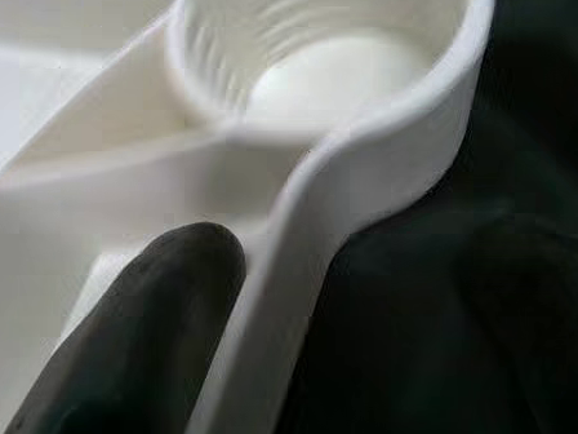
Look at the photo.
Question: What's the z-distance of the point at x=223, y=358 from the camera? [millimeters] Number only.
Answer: 78

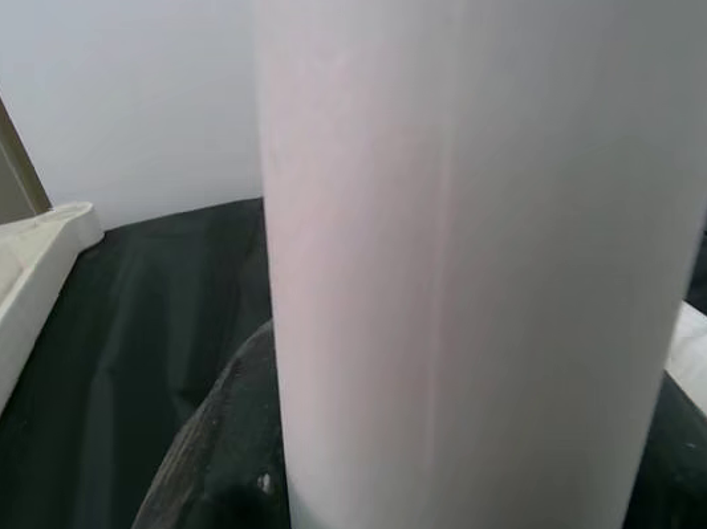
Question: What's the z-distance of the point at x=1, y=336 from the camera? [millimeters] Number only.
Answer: 328

